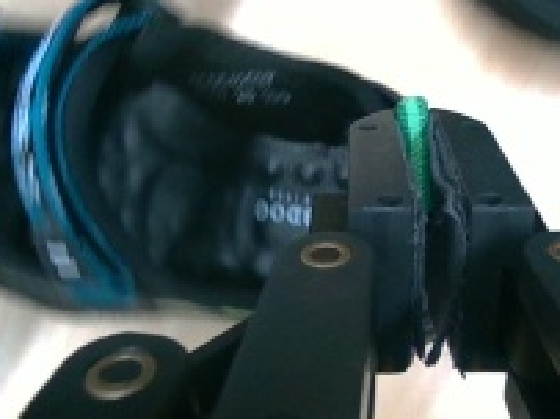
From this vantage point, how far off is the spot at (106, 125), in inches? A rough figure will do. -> 6 inches
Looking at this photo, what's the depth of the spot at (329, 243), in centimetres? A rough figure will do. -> 8 centimetres
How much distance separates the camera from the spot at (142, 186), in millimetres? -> 159 millimetres
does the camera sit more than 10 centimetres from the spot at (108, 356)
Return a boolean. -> false
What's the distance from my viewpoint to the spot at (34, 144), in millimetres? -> 155 millimetres
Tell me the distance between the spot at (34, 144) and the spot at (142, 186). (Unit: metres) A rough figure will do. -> 0.03 metres
